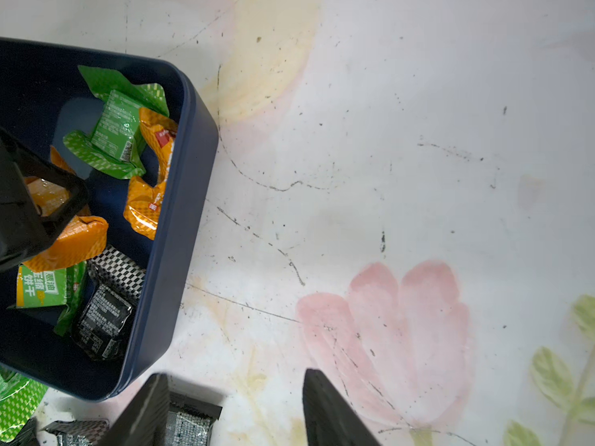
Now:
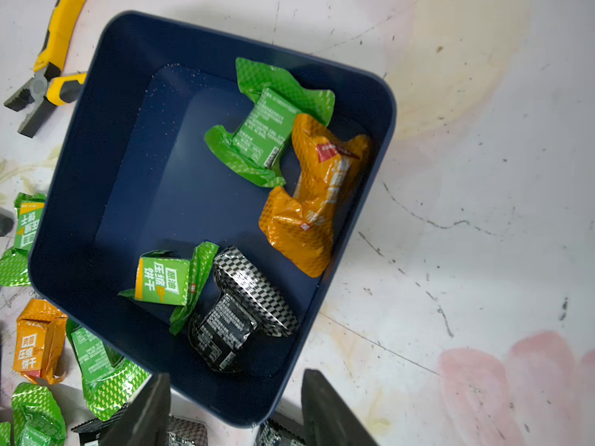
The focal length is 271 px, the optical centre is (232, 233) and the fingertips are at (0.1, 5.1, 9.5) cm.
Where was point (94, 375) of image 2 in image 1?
out of view
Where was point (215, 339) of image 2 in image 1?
[95, 330]
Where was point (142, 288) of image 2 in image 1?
[22, 296]
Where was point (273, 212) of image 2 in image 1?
[130, 199]
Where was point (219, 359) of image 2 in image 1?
[101, 349]
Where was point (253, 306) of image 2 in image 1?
[127, 292]
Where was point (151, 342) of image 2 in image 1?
[42, 348]
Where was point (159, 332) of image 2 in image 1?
[49, 337]
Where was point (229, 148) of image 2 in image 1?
[92, 149]
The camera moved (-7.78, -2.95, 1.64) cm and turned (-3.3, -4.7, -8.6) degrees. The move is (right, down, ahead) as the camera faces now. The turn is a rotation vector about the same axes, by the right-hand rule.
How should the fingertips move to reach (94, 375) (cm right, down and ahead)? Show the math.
Match in image 1: out of view, so can't triangulate
Estimated depth ≈ 21.9 cm
Right of the camera ≈ -11.2 cm
Down from the camera ≈ 10.8 cm
Offset = (right, down, depth) − fingertips = (-11.2, 10.8, 21.9) − (0.1, 5.1, 9.5) = (-11.3, 5.7, 12.4) cm
Between the fingers? no
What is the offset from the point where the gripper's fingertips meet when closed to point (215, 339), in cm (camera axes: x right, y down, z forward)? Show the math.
Match in image 1: (95, 330)
Lens distortion: small
Corrected for the turn = (95, 330) rotated by (3.3, 4.7, 8.6) degrees = (113, 291)
Disparity in x = 113 − 215 = -102 px
Pixels from centre = 113 − 232 = -119 px
Depth = (focal length × move right − pixels from centre × move ahead) ÷ disparity = (271 × (-7.78) − (-119) × 1.64) ÷ (-102) = (-2108.38 − (-195.16)) ÷ (-102) = -1913.22 ÷ (-102) = 18.8 cm
Right of the camera ≈ -1.2 cm
Down from the camera ≈ 6.9 cm
Offset = (right, down, depth) − fingertips = (-1.2, 6.9, 18.8) − (0.1, 5.1, 9.5) = (-1.3, 1.8, 9.3) cm
Between the fingers? no
